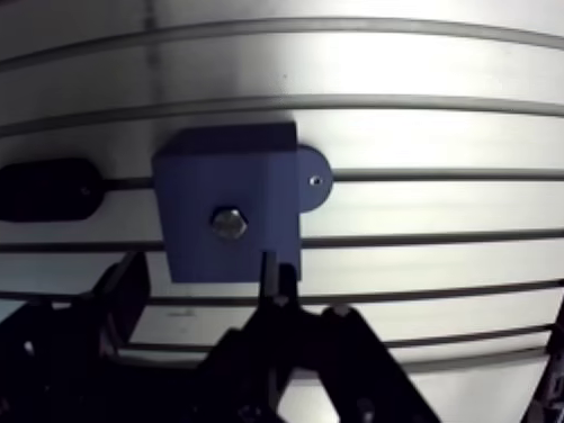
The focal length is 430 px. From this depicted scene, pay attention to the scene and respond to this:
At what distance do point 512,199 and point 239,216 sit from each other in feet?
0.68

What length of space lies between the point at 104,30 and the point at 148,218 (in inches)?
5.39

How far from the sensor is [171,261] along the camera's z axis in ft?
0.77

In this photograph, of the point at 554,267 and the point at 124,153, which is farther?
the point at 554,267

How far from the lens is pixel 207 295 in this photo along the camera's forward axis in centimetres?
32.7

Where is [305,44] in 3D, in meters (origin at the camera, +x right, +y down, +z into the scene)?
(0.015, -0.103, 0.251)

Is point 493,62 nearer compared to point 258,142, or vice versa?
point 258,142

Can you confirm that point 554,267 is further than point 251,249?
Yes

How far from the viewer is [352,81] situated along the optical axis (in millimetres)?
260

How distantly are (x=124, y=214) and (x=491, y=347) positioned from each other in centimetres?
33.3

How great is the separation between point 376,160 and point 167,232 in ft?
0.47

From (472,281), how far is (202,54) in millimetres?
261

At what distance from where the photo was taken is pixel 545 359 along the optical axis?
338 mm

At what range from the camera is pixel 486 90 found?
0.26 metres

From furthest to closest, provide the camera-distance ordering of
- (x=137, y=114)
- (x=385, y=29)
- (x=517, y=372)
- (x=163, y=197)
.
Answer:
(x=517, y=372)
(x=137, y=114)
(x=385, y=29)
(x=163, y=197)

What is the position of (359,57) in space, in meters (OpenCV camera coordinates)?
(0.048, -0.096, 0.254)

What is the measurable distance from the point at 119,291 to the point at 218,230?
3.47 inches

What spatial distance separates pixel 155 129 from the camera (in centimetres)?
27.6

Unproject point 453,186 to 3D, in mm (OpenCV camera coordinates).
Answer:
(120, -18, 286)

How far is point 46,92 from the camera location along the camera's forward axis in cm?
26.3

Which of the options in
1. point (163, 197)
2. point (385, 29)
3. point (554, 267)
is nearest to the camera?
point (163, 197)

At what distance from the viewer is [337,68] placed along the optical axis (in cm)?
25.7

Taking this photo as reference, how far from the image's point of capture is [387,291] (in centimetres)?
32.3
